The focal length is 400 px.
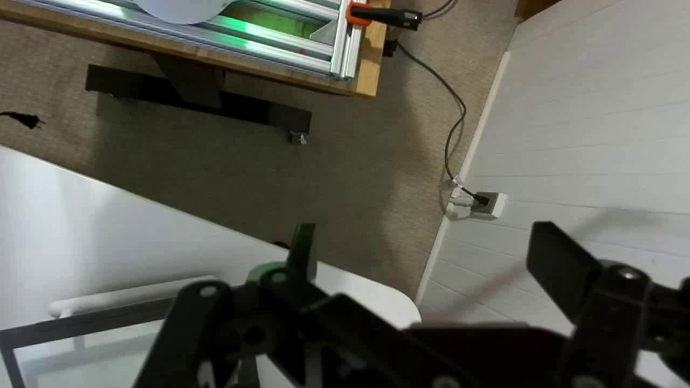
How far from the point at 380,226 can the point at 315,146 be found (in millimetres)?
394

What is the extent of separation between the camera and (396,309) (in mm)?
666

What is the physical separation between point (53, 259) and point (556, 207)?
116.5cm

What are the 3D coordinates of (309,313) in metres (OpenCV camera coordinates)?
(-0.009, 0.028, 0.093)

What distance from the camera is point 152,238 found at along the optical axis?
1.767 ft

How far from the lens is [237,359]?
0.12m

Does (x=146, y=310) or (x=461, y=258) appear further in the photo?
(x=461, y=258)

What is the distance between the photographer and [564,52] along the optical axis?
4.340 feet

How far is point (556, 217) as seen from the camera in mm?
1123

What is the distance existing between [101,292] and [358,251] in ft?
3.45

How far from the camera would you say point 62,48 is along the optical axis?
1.19 m

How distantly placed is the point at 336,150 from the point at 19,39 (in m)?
1.01

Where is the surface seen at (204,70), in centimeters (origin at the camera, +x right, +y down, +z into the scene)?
(-26.5, -23.4, 73.7)

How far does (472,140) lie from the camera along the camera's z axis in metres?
1.63

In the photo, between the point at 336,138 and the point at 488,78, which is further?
the point at 488,78

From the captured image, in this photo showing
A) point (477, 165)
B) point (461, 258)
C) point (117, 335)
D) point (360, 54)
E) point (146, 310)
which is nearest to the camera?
point (146, 310)

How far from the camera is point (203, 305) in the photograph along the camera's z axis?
0.10 metres

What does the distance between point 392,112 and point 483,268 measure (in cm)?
65.5

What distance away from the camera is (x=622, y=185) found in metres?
0.97

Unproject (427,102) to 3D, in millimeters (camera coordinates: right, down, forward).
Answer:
(314, -367, 1551)

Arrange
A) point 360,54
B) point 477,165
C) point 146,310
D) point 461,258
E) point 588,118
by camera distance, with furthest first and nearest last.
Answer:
point 477,165, point 461,258, point 588,118, point 360,54, point 146,310

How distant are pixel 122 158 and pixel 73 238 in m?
0.84

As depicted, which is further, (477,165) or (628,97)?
(477,165)
